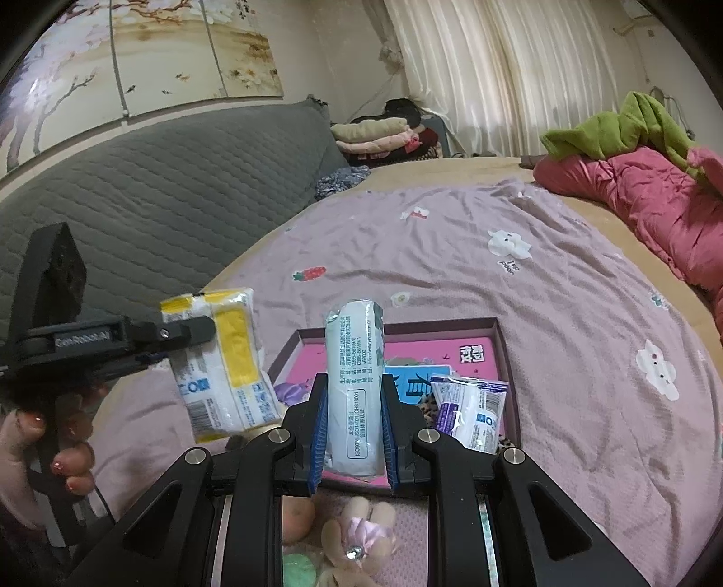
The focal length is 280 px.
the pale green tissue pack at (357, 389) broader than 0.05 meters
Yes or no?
no
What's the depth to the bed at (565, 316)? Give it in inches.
12.6 inches
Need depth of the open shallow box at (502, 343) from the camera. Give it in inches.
12.0 inches
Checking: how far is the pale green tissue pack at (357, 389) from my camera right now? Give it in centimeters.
10.6 centimeters
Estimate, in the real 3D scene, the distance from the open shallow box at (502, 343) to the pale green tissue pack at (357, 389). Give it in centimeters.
26.6 centimeters
